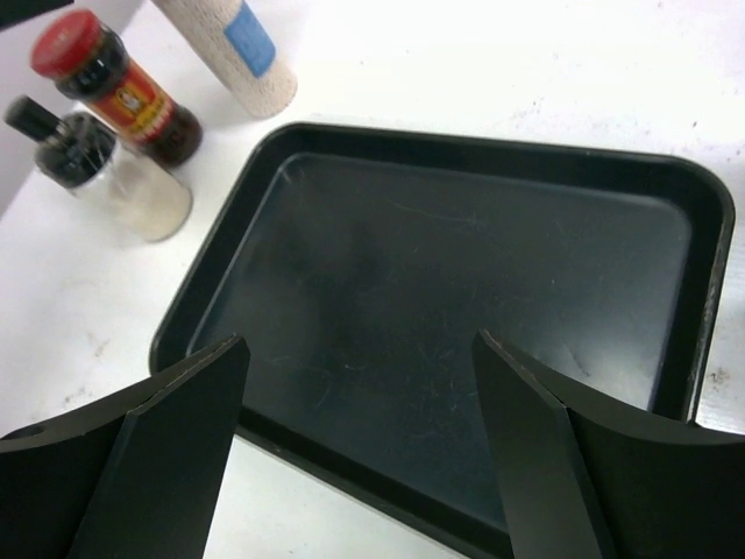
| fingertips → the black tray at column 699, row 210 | 22.4 cm |
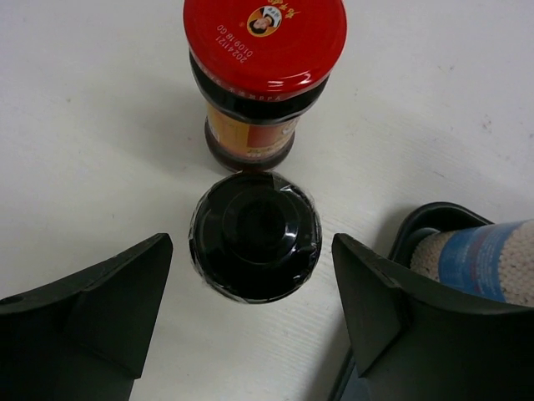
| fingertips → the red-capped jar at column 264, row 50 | 8.0 cm |
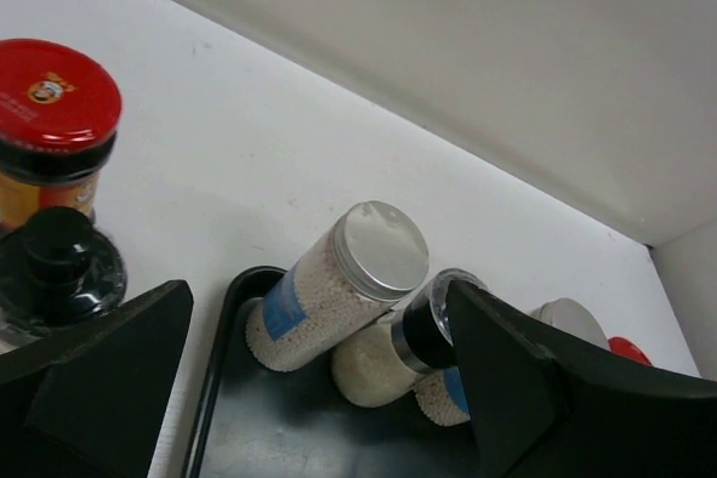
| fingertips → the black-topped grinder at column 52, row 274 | 11.3 cm |
